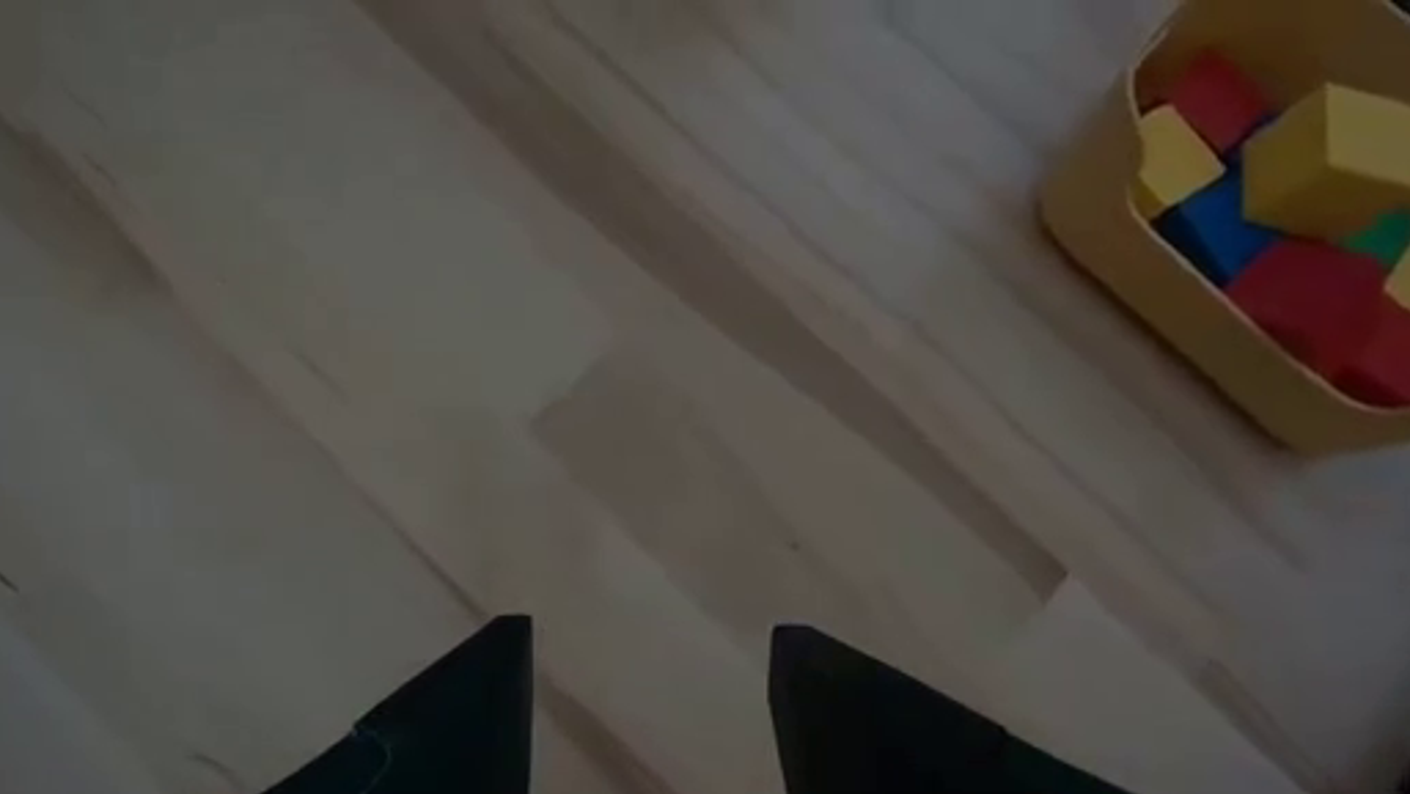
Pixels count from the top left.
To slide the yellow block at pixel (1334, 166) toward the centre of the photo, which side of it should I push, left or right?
Right

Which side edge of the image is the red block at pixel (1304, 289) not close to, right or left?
Left

